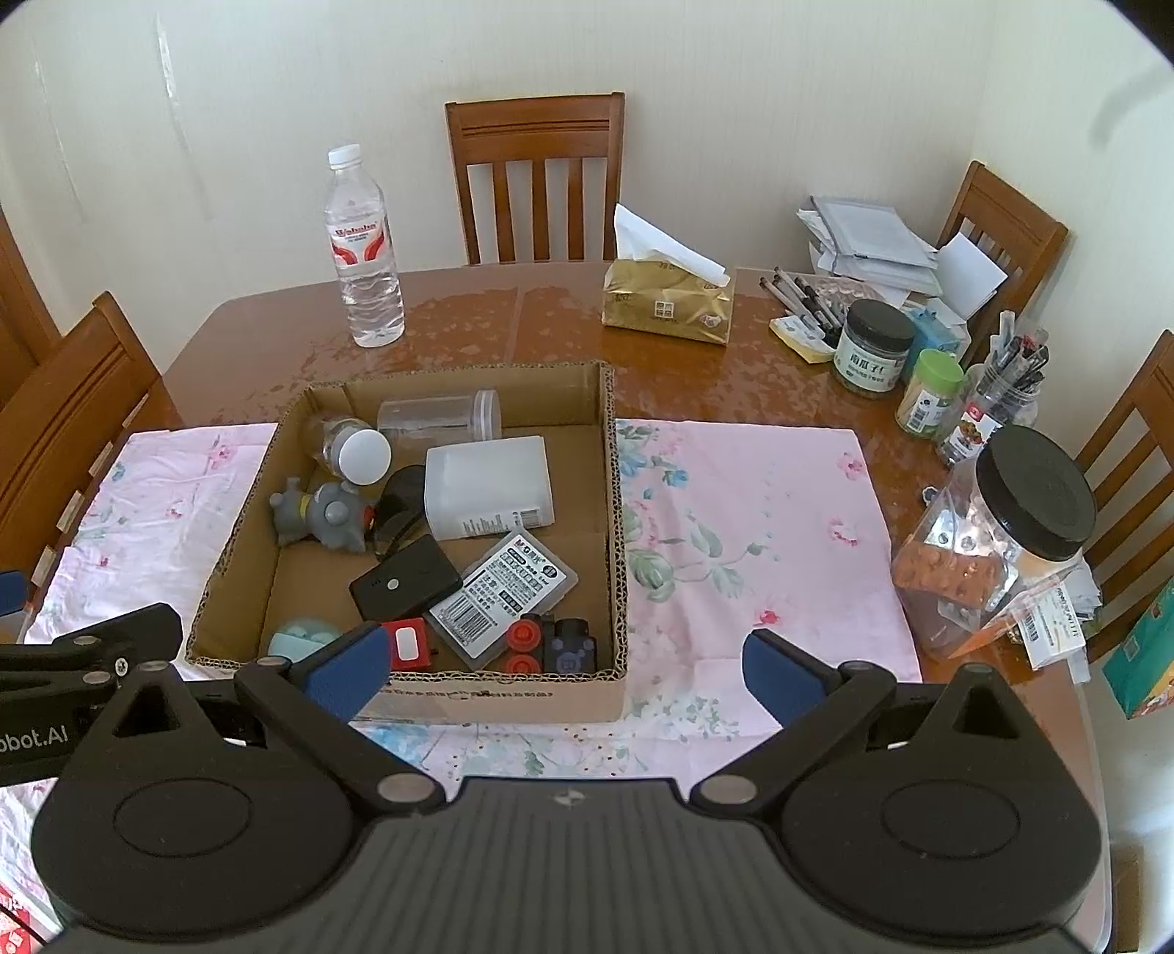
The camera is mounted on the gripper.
the white container at (x=483, y=488) grip opening (inches): 3
the white container at (x=483, y=488) / the cardboard box at (x=258, y=588) distance (inches): 7
the cardboard box at (x=258, y=588) compared to the white plastic bottle, nearer: cardboard box
range to the white container at (x=483, y=488) (inches): 14
